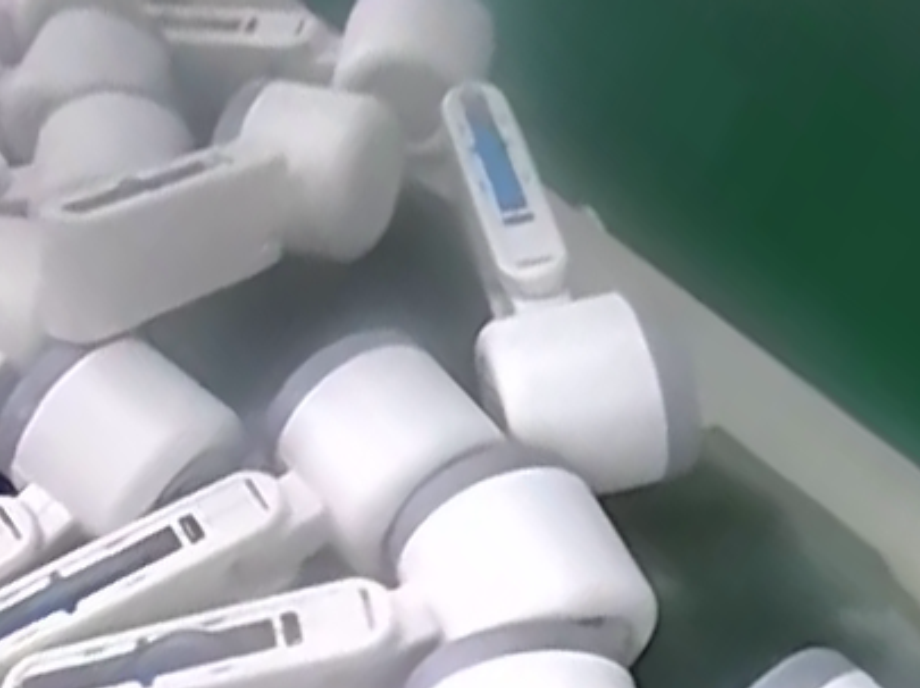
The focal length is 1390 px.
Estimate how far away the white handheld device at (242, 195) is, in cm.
45.3
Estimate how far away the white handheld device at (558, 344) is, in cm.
45.1
